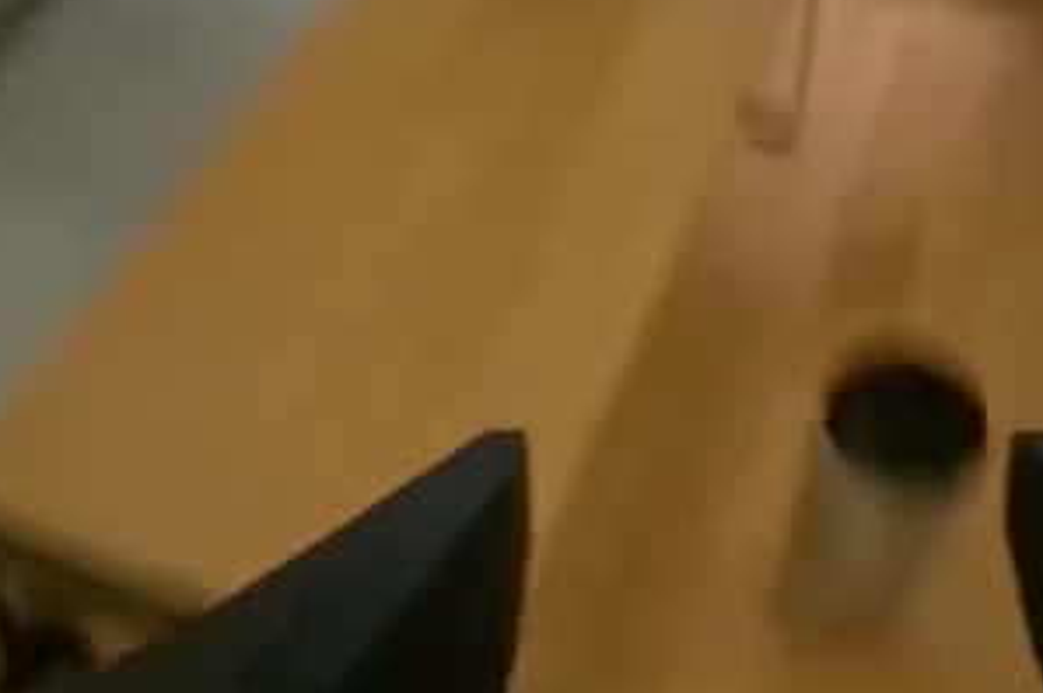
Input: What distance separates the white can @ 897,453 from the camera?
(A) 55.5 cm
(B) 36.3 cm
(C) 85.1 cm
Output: B
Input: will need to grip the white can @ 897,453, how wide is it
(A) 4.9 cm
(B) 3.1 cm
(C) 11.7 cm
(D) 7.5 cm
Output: A
